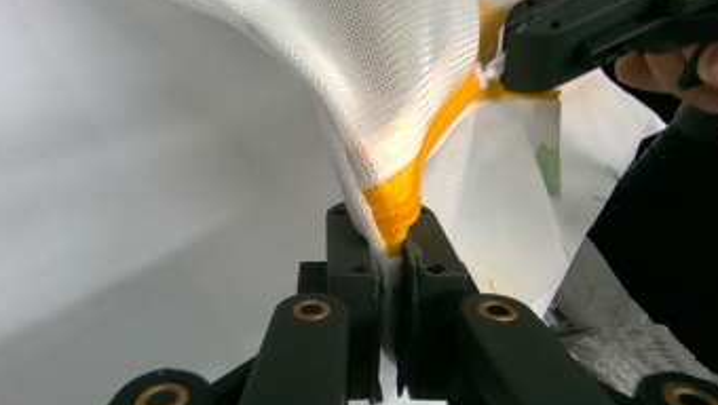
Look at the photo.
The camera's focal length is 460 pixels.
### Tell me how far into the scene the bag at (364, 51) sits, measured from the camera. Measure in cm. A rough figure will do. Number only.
9

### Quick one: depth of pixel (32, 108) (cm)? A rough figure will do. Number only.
12

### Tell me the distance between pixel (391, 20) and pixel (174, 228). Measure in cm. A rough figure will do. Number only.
8

